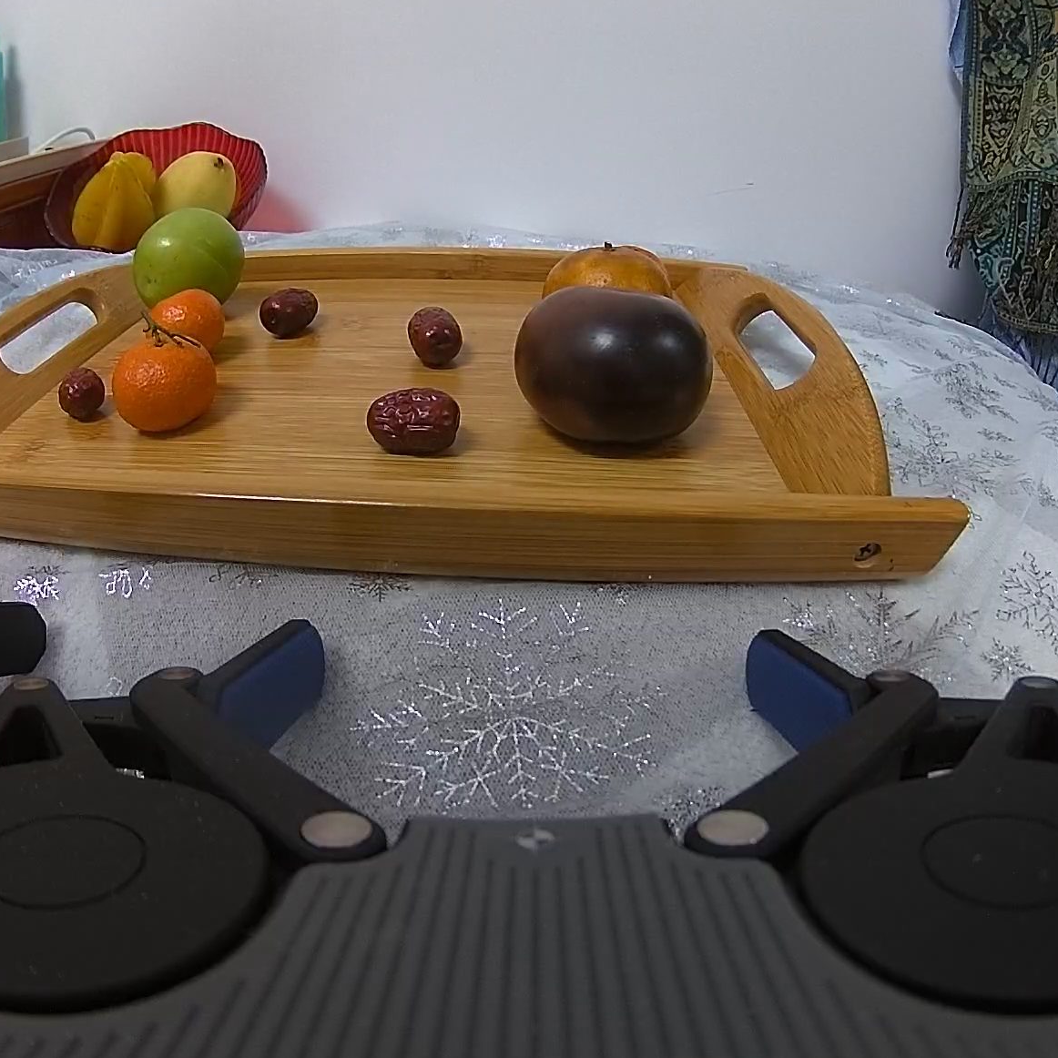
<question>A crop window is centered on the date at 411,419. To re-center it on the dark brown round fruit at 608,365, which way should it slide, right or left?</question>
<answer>right</answer>
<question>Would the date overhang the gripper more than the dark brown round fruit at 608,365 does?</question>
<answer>no</answer>
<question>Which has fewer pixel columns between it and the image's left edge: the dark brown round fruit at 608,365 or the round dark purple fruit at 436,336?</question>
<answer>the round dark purple fruit</answer>
